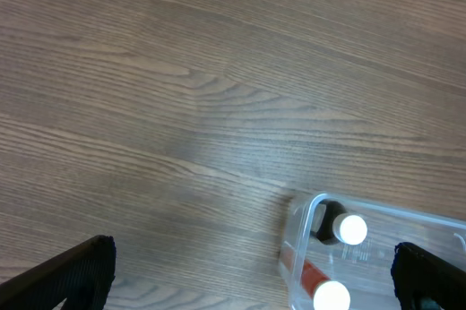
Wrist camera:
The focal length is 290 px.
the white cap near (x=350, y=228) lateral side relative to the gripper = Right
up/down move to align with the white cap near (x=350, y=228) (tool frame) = Down: 0.130 metres
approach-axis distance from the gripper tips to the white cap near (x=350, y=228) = 0.160 metres
